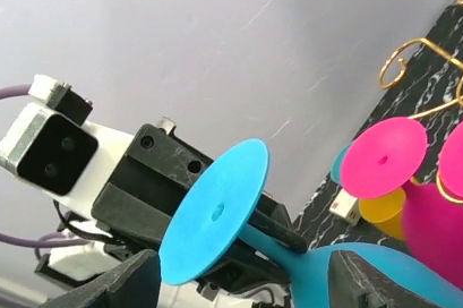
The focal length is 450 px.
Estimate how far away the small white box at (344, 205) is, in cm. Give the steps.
Actual span ≈ 6.0 cm
Edges: (334, 199), (359, 216)
Apparent span = √((359 - 334)² + (216 - 199)²) = 30 px
Depth = focal length · actual span / apparent span = 450 · 6.0 / 30 = 90.0 cm
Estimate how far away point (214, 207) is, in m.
0.21
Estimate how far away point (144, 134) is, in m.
0.26
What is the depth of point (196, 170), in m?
0.26
